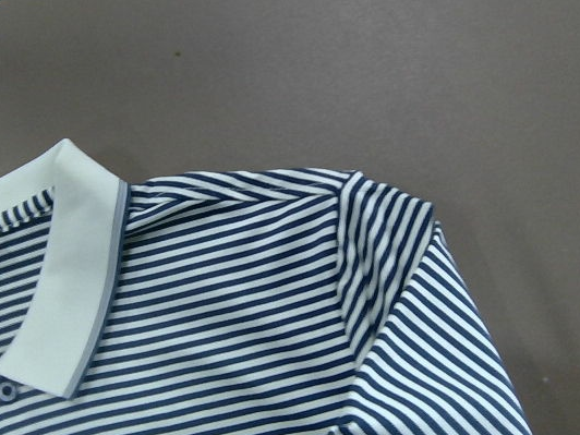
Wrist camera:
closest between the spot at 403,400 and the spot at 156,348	spot at 403,400
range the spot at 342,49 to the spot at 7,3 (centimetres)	20.0
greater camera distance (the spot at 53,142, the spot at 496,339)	spot at 53,142
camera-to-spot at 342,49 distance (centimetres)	25.8
